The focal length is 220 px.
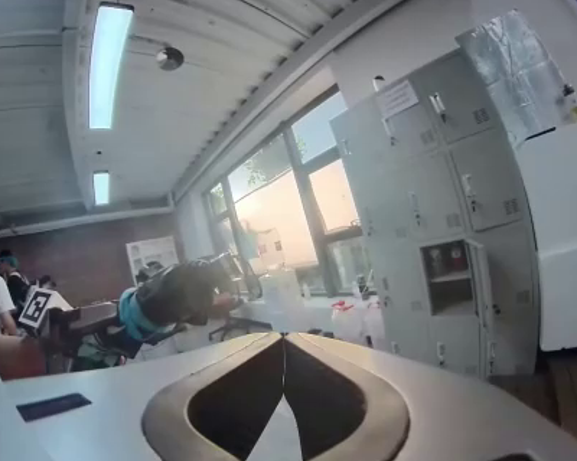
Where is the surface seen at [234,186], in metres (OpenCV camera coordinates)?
(-0.969, -0.785, 3.792)

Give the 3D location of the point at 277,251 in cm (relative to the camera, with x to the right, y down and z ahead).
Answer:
(-11.7, 22.6, 233.1)

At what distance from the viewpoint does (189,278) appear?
0.261 metres

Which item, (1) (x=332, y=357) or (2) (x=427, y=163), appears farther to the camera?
(2) (x=427, y=163)

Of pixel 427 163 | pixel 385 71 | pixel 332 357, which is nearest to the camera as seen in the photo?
pixel 332 357

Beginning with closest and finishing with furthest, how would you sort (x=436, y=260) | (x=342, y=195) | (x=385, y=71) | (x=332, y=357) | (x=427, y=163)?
(x=332, y=357), (x=427, y=163), (x=436, y=260), (x=385, y=71), (x=342, y=195)

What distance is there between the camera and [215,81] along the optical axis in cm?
203.0

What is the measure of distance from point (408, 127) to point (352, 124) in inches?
14.53

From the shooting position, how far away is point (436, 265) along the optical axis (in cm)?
115.6

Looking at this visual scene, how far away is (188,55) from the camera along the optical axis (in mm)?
1568

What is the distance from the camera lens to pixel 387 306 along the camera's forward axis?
4.373 feet

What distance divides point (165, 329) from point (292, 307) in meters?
2.131

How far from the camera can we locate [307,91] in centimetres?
214.5

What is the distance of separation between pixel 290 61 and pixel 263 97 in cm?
52.3

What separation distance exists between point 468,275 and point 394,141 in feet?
2.854

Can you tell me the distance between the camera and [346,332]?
179.8 centimetres

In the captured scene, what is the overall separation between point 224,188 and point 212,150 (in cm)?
86.1

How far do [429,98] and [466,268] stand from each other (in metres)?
0.990

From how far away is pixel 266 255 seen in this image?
2.300 metres

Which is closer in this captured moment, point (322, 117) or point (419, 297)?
point (419, 297)

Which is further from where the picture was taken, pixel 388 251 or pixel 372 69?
pixel 372 69

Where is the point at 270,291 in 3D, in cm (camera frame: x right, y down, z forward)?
(-19.4, 66.2, 230.3)

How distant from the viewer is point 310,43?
171.4 centimetres
